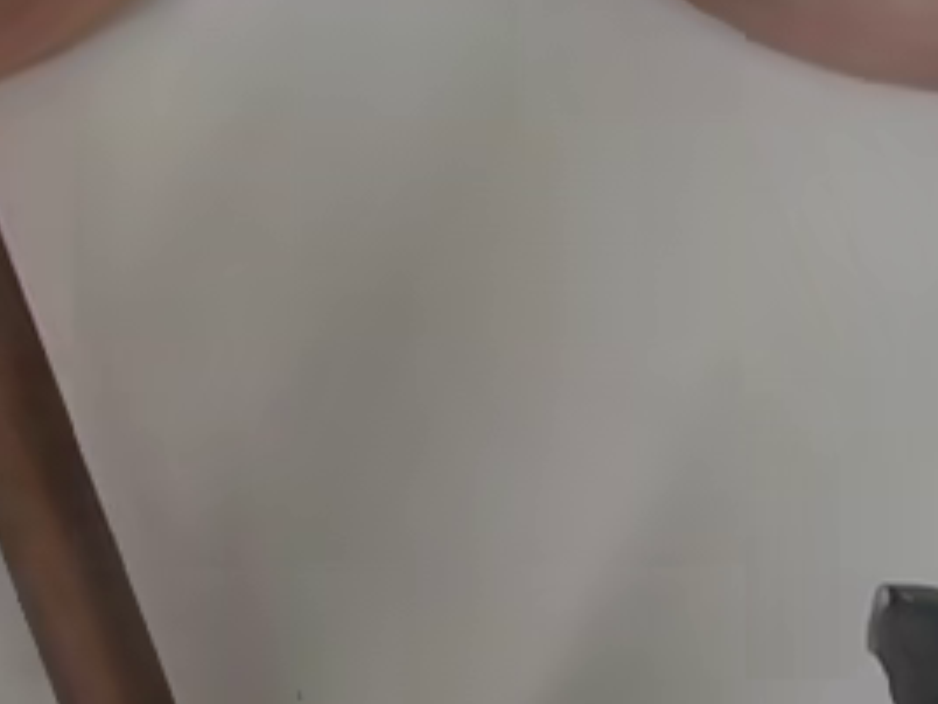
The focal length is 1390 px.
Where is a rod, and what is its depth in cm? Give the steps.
Location: (54, 579)
Edge pixels: (46, 669), (148, 631)
Apparent size = sqrt((148 - 46)**2 + (669 - 631)**2) = 109 px
Actual size ~ 1.0 cm
Depth = focal length * actual size / apparent size = 1390 * 1.0 / 109 = 12.8 cm
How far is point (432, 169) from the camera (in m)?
0.187
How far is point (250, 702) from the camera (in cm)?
16.9
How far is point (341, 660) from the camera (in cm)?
17.0
